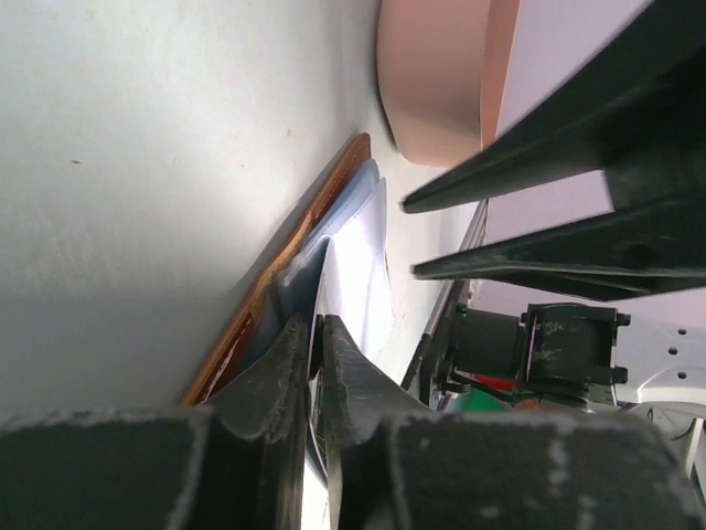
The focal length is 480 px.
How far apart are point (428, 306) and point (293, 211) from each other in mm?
263

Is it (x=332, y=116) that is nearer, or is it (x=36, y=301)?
(x=36, y=301)

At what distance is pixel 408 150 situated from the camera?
0.223 metres

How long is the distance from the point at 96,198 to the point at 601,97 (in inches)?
5.12

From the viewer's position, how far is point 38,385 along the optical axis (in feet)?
0.235

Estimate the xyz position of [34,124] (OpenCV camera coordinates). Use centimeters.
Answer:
(-4.6, -2.1, 6.6)

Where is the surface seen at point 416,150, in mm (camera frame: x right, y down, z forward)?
(29, -53, 221)

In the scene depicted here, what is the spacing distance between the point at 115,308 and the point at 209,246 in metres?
0.029

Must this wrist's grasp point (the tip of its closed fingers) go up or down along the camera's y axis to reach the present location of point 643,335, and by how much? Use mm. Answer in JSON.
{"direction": "down", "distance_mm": 37}

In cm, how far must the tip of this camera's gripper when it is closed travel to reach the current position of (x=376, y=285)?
6.1

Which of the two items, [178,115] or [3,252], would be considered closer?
[3,252]

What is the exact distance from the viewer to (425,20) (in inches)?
6.98

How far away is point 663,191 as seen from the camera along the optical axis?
156 mm

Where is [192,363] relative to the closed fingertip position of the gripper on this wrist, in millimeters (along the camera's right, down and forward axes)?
(-25, 5, -40)

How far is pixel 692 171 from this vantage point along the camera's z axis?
142 millimetres

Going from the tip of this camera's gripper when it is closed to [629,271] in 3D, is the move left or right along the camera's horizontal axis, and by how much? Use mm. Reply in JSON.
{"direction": "right", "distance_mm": 88}

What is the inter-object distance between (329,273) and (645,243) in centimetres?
9.0

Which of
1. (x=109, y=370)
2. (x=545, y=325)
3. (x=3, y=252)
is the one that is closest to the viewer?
(x=3, y=252)

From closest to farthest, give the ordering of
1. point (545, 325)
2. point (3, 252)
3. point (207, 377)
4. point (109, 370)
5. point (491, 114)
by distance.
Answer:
1. point (3, 252)
2. point (109, 370)
3. point (207, 377)
4. point (491, 114)
5. point (545, 325)

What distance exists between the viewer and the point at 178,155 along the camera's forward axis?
0.095 m

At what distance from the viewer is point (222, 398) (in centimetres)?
8.2

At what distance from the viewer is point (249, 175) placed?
12.1 centimetres

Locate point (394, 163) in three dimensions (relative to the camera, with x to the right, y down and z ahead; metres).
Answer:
(0.020, -0.051, 0.243)

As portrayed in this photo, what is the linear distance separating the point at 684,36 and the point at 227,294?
4.95 inches

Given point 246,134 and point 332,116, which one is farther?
point 332,116

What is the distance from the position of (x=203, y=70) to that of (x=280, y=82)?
34mm

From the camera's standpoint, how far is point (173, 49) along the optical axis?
89 mm
